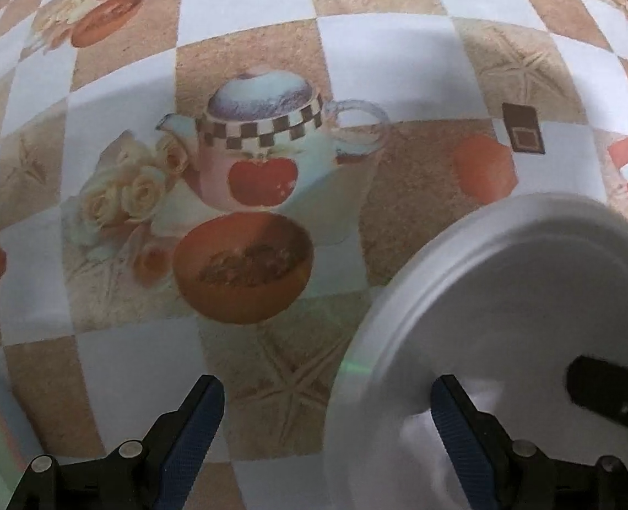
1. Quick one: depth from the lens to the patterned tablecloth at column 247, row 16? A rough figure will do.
Around 13 cm.
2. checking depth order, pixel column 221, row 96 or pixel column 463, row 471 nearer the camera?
Pixel column 463, row 471.
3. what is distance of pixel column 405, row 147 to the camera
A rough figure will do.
Around 12 cm.
